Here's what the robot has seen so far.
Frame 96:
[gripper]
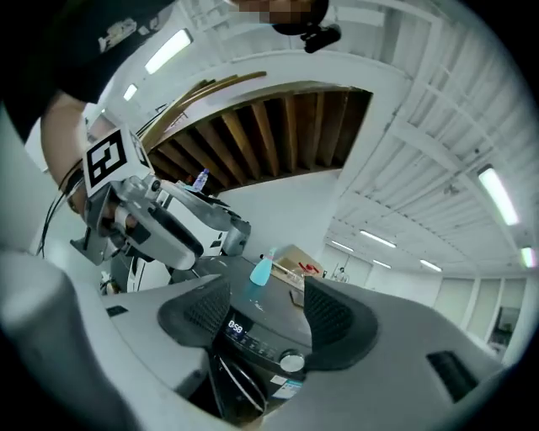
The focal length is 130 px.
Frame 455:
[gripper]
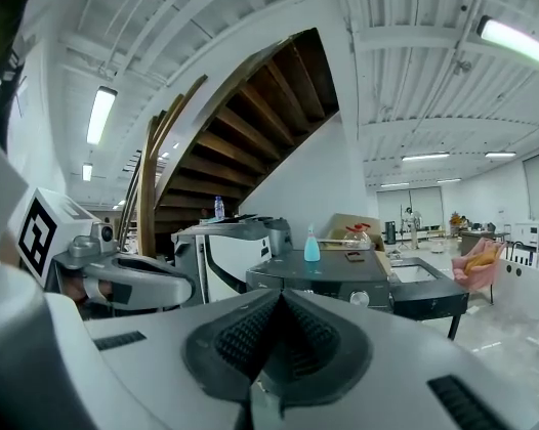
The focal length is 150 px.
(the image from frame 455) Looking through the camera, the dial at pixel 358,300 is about 0.43 meters away.
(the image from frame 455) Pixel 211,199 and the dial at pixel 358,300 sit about 2.15 meters from each other.
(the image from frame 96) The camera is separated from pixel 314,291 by 0.08 meters.
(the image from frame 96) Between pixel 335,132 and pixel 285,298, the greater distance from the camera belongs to pixel 335,132.
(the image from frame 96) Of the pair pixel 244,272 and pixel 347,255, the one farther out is pixel 347,255.
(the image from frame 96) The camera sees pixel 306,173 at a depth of 1.96 meters.
